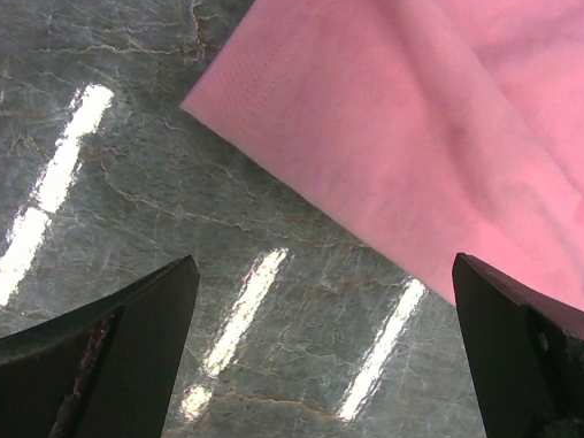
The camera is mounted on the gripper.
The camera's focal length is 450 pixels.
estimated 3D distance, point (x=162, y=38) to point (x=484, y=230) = 17 cm
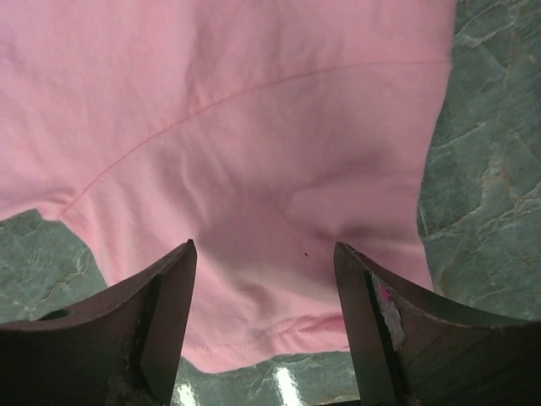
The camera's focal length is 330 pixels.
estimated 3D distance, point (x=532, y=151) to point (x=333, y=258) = 10 cm
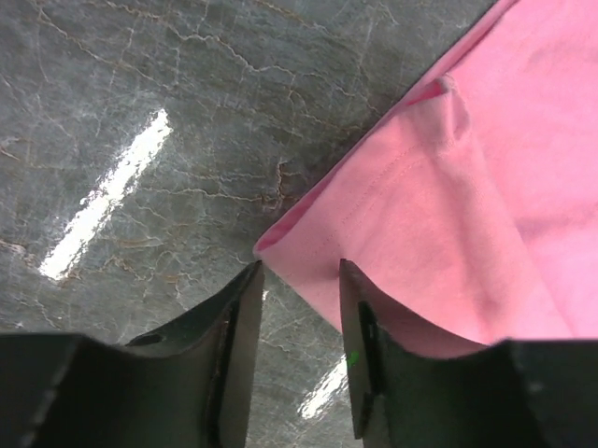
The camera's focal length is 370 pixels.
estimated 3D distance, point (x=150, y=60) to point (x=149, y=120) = 2 cm
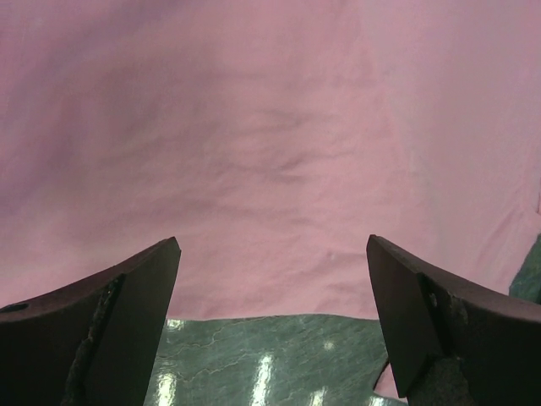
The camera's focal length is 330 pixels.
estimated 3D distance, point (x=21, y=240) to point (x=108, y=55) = 11 cm
